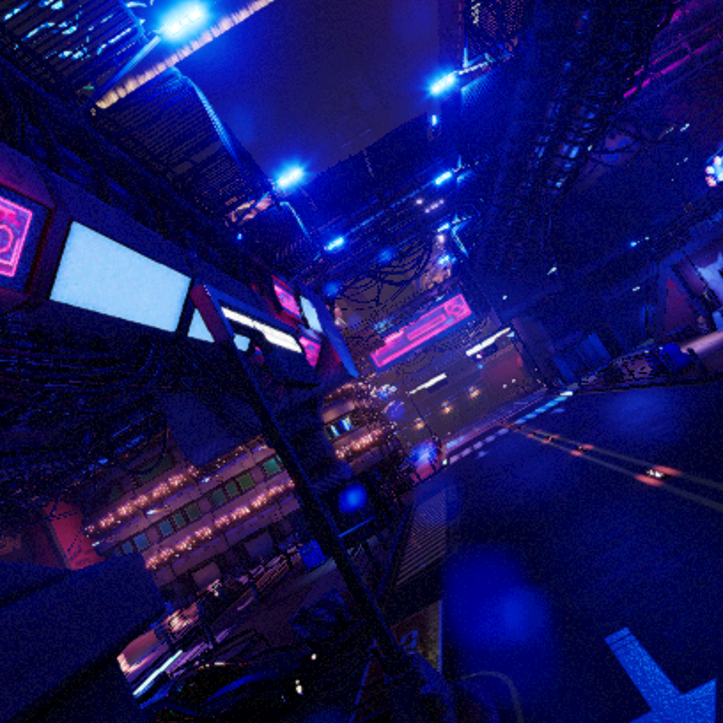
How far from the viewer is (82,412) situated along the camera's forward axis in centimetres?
905

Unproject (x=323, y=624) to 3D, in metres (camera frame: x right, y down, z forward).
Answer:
(-0.97, 6.86, 14.82)

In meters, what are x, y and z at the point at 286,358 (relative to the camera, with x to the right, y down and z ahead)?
(-1.49, -0.05, 11.38)

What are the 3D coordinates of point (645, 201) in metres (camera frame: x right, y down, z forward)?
(23.49, -13.20, 46.18)

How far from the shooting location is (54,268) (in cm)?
925

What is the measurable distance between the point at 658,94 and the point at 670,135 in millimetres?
14737

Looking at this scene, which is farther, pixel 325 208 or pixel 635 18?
pixel 325 208

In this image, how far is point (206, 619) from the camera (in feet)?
100

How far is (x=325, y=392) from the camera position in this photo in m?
30.4

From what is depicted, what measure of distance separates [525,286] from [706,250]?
19.7 m

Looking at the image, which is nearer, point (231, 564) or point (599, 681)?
point (599, 681)

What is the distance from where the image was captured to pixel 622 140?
161 feet

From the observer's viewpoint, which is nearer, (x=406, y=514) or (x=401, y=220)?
(x=406, y=514)

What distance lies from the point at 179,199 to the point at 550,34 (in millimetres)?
12640

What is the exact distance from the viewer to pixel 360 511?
28.3 meters

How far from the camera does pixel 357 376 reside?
103 ft

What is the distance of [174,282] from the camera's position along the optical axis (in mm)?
13163

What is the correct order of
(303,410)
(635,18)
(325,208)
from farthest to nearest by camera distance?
(325,208) → (303,410) → (635,18)

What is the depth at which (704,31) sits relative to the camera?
120ft

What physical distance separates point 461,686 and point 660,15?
1815cm

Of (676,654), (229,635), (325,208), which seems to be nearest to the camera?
(676,654)

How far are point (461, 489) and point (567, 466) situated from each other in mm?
8400

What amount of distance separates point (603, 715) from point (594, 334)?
43.5 m
